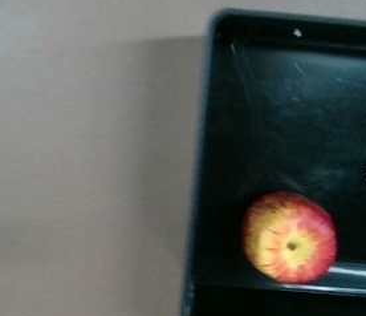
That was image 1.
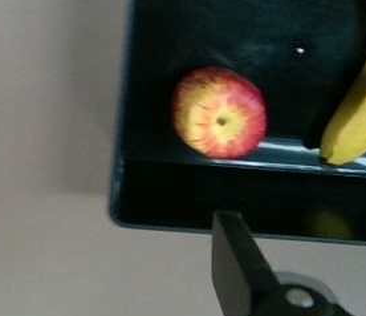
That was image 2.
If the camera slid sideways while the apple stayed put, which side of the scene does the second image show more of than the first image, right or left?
Right.

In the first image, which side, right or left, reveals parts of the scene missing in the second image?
Left.

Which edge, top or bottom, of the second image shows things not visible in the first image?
Bottom.

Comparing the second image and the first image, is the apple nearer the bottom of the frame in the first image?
Yes.

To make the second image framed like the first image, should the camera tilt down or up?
Up.

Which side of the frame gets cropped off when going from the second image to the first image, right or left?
Right.

